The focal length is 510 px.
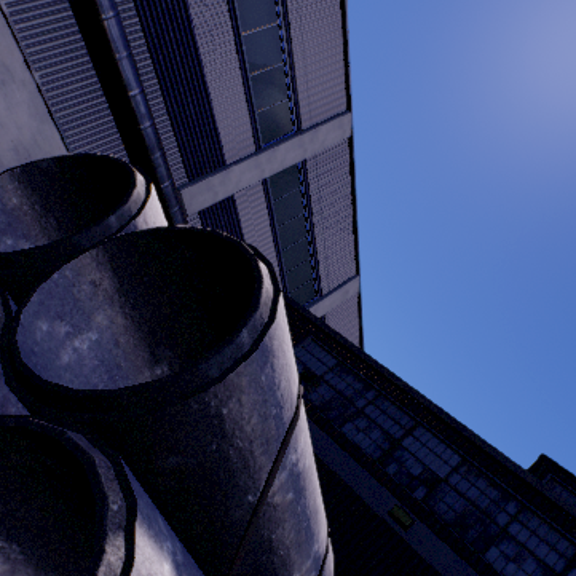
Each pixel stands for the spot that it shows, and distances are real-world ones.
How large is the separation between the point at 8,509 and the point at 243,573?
237cm

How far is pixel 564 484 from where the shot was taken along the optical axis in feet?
40.4

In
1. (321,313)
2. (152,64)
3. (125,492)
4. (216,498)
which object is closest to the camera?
(125,492)

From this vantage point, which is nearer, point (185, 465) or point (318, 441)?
point (185, 465)

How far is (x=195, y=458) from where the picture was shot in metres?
3.61

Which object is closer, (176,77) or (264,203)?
(176,77)

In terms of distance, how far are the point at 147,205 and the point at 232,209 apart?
1359cm

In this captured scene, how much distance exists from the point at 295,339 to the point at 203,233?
9138mm

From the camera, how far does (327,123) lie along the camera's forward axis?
1939 centimetres

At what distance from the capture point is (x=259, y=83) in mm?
17300

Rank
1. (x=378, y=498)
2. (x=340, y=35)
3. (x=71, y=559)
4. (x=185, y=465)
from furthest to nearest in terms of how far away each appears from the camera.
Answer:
(x=340, y=35) → (x=378, y=498) → (x=71, y=559) → (x=185, y=465)

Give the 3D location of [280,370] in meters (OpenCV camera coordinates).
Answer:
(-0.04, 0.66, 3.94)

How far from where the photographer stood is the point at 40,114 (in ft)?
45.1

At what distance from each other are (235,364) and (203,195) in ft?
48.0

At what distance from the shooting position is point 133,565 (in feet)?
8.21

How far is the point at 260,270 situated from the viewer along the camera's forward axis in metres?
3.99

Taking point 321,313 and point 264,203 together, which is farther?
point 321,313

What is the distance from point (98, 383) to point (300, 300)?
18760 millimetres

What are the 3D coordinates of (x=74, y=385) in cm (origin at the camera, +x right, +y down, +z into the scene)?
(-183, 87, 456)

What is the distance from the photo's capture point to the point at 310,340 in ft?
44.2

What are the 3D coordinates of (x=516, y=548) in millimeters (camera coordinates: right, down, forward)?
(4232, 4818, 8715)

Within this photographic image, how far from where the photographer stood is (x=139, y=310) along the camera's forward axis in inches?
199

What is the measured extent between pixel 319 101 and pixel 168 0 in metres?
6.31
